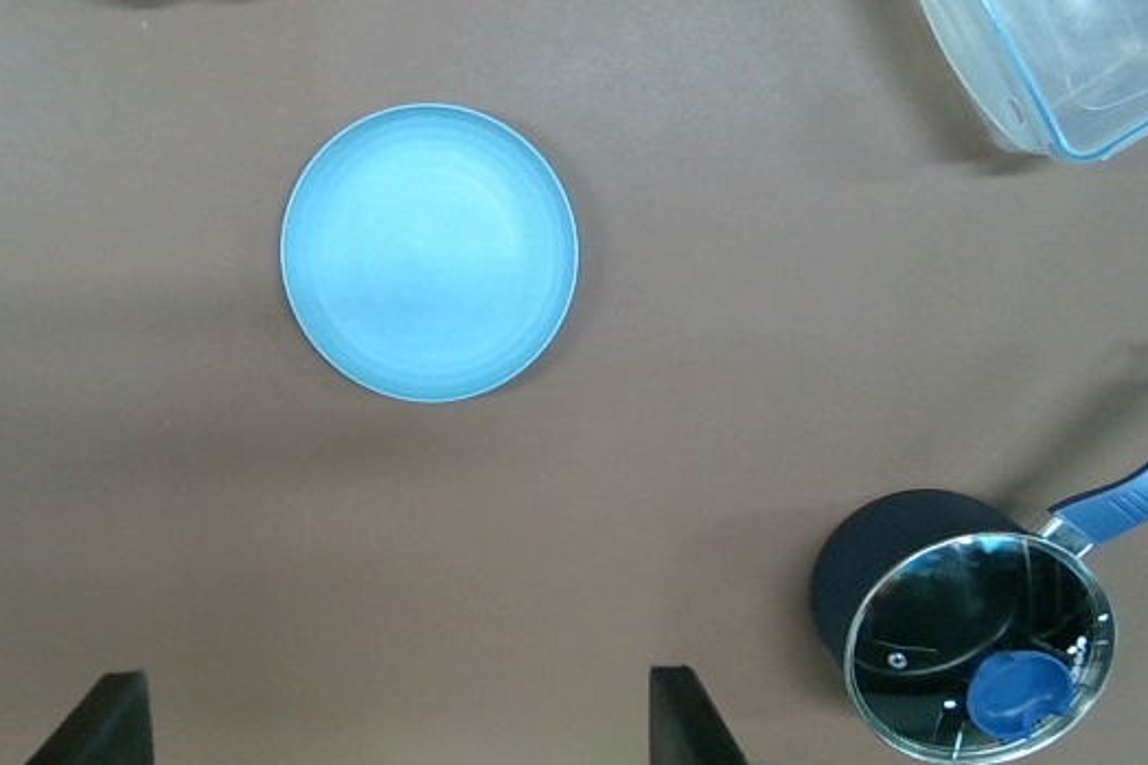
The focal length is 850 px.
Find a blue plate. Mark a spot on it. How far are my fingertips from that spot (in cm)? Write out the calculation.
Where the fingertips would meet: at (403, 680), depth ≈ 16.4 cm
Blue plate: at (432, 253), depth ≈ 58.9 cm
Ahead = object depth − fingertip depth = 58.9 − 16.4 = 42.5 cm
Right of the fingertips ≈ -0.7 cm
Down from the fingertips ≈ -14.2 cm
Total distance = √(ahead² + right² + down²) = √(42.5² + (-0.7)² + (-14.2)²) = 44.8 cm
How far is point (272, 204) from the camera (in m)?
0.592
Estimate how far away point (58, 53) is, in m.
0.575
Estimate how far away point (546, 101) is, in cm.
56.5
